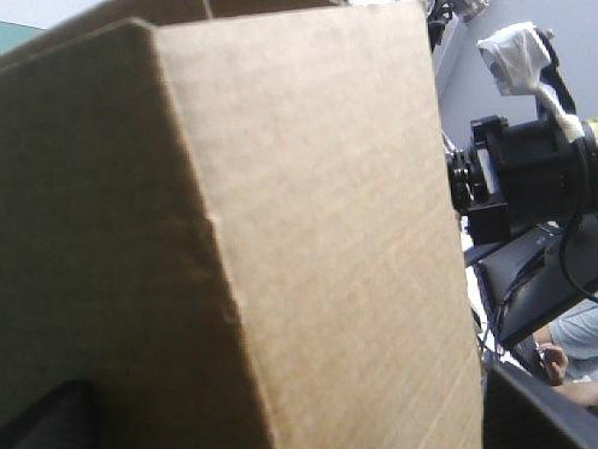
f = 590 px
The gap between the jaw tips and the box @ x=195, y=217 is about 0.05 m.
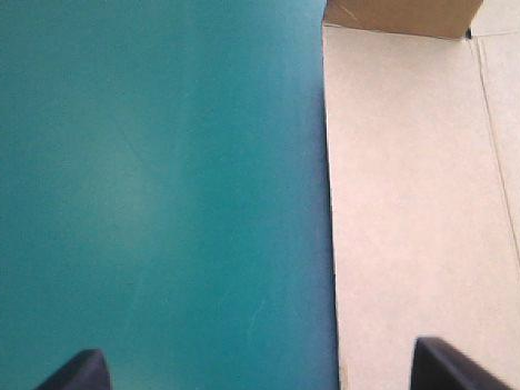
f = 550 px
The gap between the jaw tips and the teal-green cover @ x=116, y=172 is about 0.26 m.
